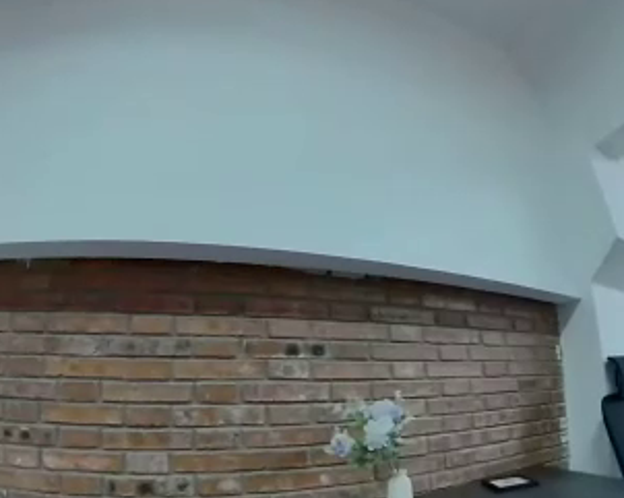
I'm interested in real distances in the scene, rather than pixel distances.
The segment joining the point at (217, 102) and the point at (482, 414) has a length of 1268 mm.
Taking depth into account, the point at (195, 114) and the point at (381, 302) are 763 mm apart.
In this image, the depth of the point at (482, 414) is roughly 814 mm.
